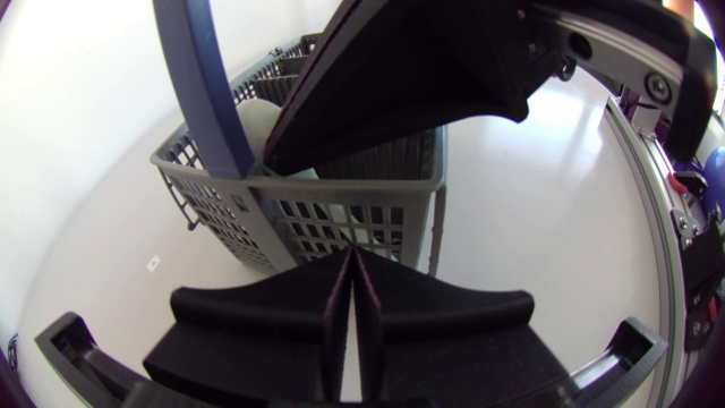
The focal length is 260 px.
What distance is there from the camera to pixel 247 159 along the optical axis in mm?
86

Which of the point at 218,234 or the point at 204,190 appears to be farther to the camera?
the point at 218,234

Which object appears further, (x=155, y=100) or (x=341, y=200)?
(x=155, y=100)

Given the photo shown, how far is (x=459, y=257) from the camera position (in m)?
0.176

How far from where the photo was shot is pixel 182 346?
33mm

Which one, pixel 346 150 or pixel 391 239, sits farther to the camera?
pixel 391 239

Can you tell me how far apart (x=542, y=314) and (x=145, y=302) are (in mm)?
340

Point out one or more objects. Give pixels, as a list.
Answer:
- basket (339, 221)

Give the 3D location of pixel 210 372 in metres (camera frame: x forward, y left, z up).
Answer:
(0.030, 0.024, -0.032)

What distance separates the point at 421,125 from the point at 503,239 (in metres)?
0.163

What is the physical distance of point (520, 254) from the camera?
16.6cm

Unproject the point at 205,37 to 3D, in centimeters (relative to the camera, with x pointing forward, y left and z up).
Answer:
(6.0, 4.5, 4.5)

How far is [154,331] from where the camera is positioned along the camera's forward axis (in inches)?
5.88

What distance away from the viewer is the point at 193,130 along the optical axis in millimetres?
79

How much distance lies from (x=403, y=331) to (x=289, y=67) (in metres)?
0.233

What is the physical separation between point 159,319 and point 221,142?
0.672 ft

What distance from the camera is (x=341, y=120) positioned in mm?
67

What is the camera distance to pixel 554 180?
20.9cm
